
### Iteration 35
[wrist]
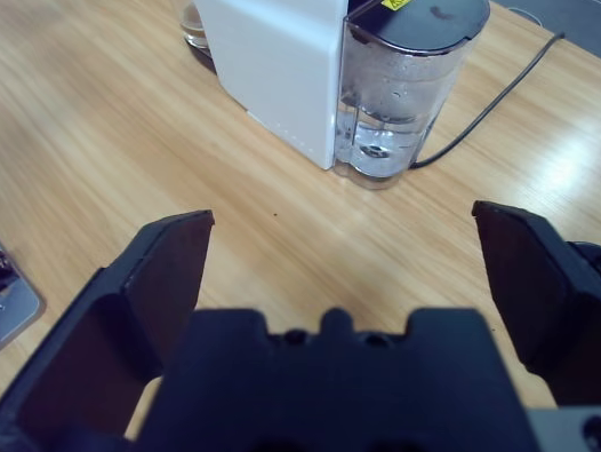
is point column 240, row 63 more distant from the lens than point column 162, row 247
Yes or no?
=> Yes
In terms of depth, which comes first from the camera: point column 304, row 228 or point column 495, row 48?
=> Point column 304, row 228

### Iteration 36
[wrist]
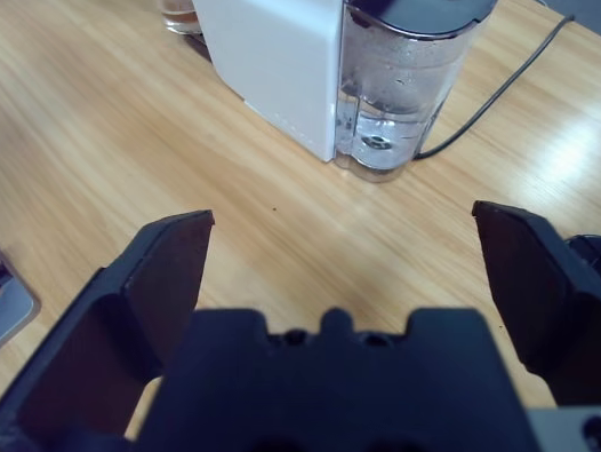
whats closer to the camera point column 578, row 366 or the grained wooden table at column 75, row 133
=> Point column 578, row 366
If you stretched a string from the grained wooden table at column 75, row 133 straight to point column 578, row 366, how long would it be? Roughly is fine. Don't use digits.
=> Forty-five centimetres
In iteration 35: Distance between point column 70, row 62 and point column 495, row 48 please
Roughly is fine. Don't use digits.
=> Fifty-six centimetres

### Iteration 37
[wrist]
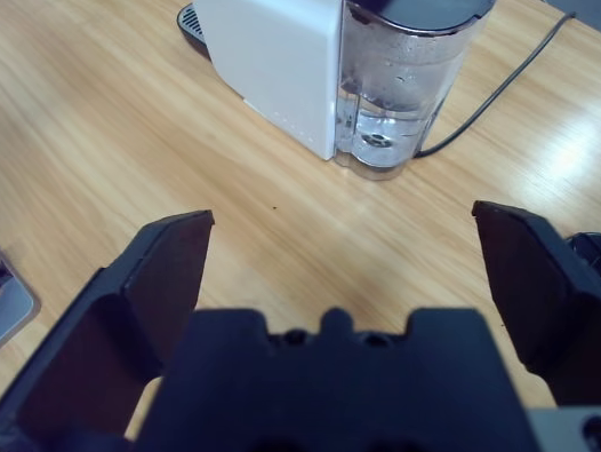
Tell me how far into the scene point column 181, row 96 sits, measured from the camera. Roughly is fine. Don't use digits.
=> Forty centimetres
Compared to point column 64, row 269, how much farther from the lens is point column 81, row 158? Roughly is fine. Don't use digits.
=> Five centimetres
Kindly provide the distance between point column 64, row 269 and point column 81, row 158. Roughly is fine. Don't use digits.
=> Twelve centimetres
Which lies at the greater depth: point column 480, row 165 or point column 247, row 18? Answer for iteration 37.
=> Point column 480, row 165
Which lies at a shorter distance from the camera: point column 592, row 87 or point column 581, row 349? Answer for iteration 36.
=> Point column 581, row 349
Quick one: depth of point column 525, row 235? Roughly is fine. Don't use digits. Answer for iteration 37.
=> Eight centimetres
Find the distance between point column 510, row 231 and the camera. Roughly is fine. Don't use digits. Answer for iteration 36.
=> Nine centimetres
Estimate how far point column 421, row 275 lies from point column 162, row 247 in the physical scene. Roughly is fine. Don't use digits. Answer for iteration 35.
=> Twenty-seven centimetres
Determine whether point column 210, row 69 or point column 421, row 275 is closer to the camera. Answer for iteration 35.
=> Point column 421, row 275
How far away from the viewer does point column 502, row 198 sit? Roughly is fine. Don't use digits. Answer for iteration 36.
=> Thirty-three centimetres
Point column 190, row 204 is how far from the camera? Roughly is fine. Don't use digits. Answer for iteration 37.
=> Thirty-four centimetres
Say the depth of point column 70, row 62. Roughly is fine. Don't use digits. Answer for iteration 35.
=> Forty-five centimetres
